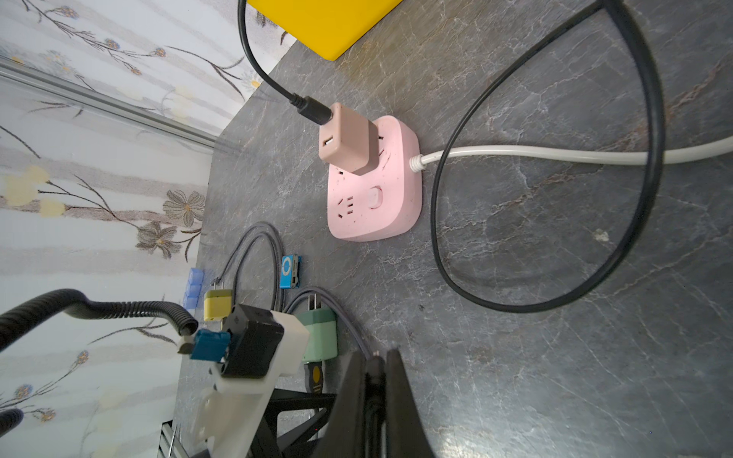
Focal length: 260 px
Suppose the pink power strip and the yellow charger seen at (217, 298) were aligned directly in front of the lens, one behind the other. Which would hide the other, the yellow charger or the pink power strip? the pink power strip
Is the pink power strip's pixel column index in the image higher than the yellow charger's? yes
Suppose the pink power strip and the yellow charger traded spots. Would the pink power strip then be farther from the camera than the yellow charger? yes
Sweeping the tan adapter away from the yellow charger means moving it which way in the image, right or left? right
